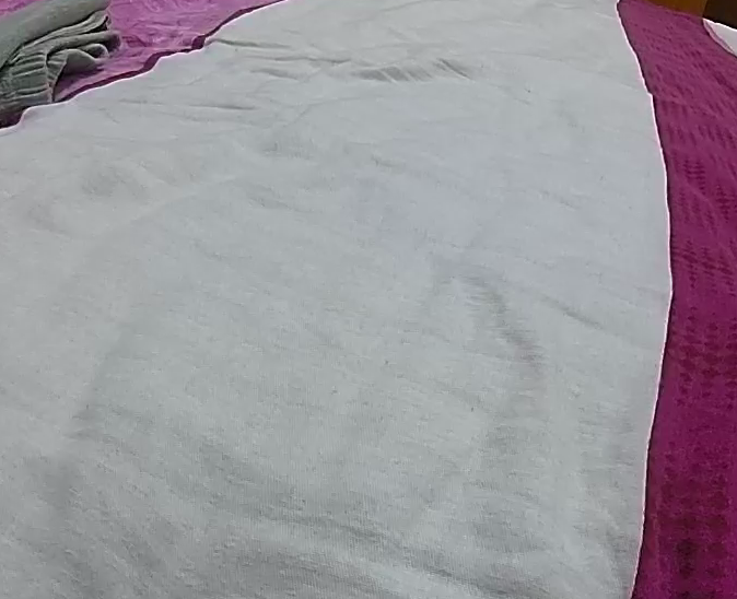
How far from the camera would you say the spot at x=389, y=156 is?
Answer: The distance between the lens and the spot at x=389, y=156 is 25.5 cm.
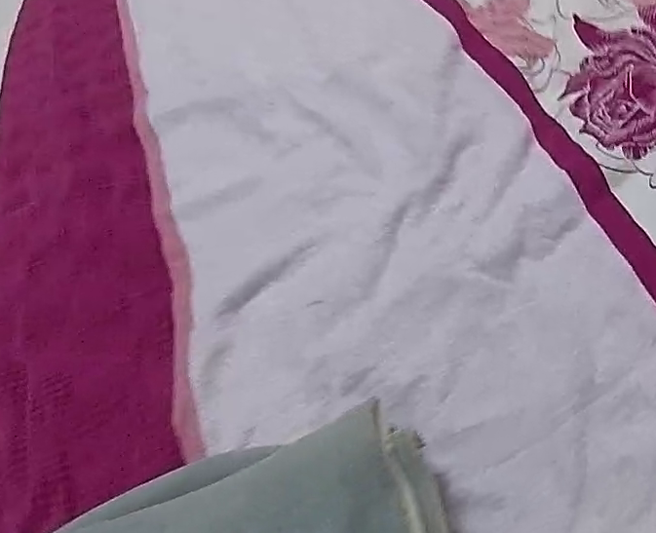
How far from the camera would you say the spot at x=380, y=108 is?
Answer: The distance between the lens and the spot at x=380, y=108 is 31.5 cm.
